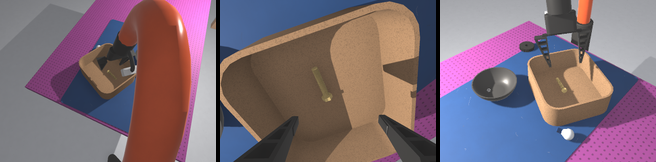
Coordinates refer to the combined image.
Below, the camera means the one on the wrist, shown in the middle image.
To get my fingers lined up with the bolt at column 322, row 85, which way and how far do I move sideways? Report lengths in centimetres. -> Probably 2.0 cm to the left.
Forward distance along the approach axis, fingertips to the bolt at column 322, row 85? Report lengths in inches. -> 2.8 in ahead.
